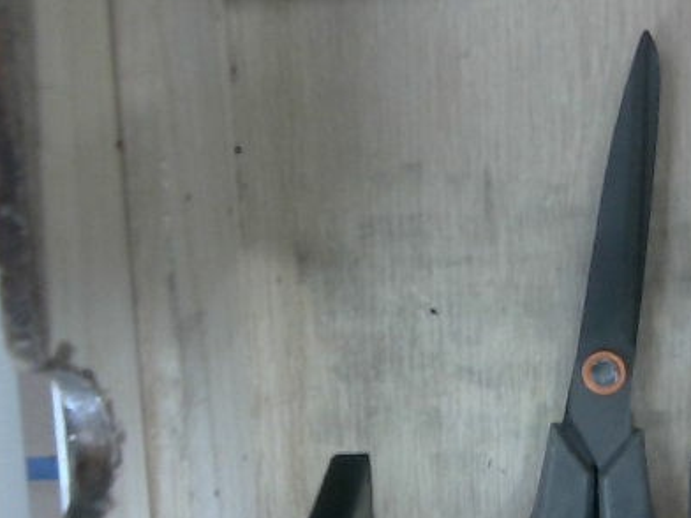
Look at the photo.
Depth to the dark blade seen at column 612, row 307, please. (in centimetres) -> 19.3 cm
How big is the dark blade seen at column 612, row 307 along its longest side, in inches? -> 3.7 in
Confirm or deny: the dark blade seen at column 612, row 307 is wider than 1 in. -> No
